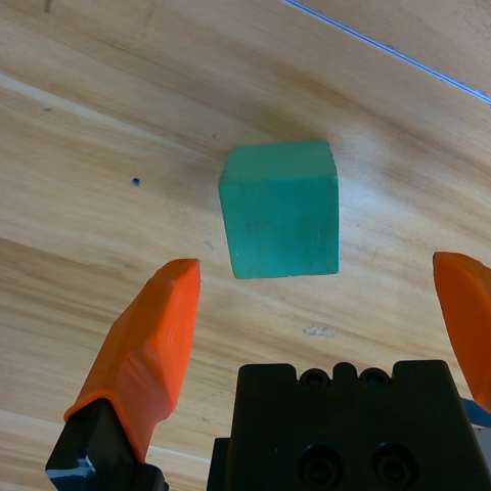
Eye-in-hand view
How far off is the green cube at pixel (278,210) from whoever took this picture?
14.0 centimetres.
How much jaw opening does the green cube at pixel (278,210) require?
4.0 centimetres.
